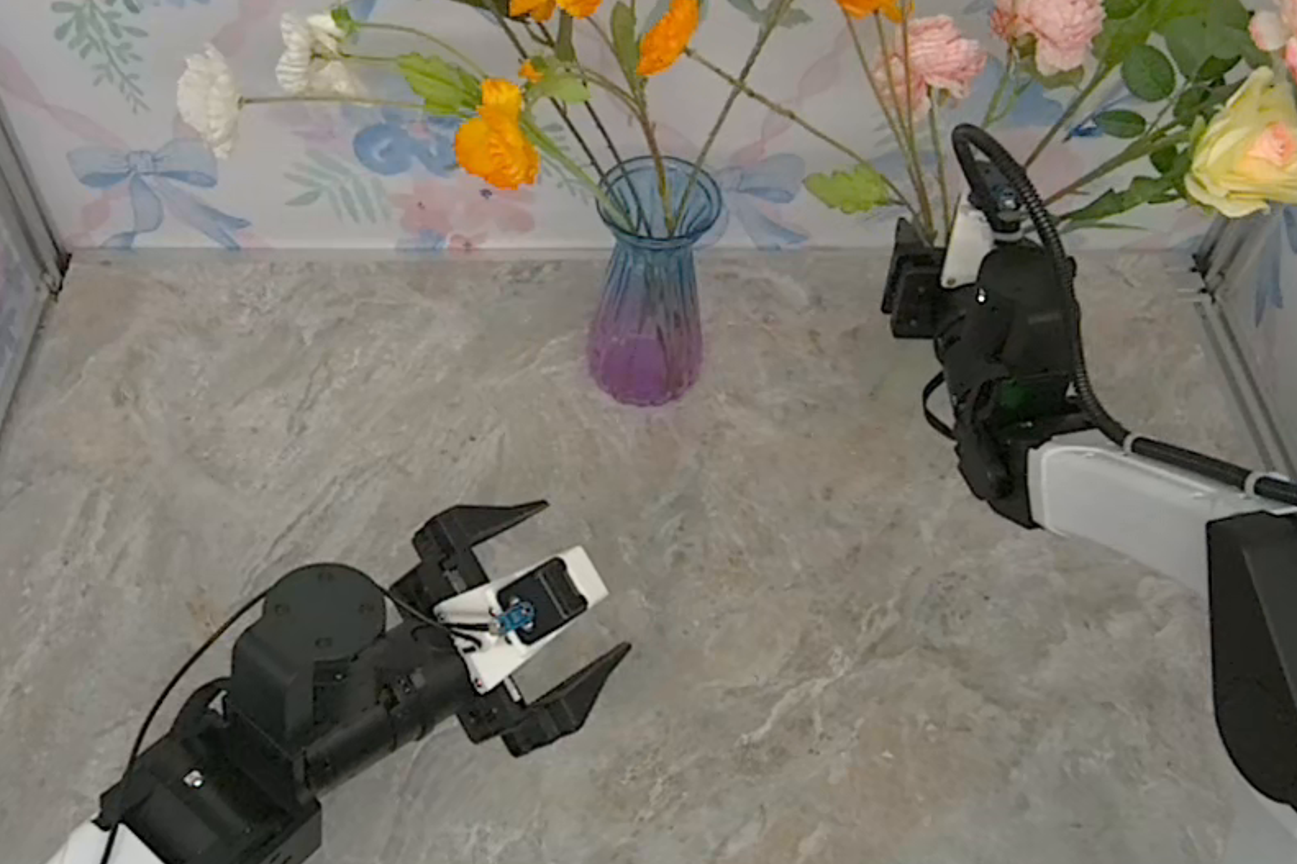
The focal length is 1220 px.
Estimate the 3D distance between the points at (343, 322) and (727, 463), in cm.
39.4
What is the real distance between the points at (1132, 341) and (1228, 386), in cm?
9.7
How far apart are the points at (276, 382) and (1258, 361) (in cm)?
96.2
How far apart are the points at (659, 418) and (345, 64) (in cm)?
44.5
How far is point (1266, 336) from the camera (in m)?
1.212
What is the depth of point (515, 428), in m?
1.106
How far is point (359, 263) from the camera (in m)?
1.231
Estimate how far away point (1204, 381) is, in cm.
114.6
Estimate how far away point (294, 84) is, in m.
0.801
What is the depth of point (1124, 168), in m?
0.802
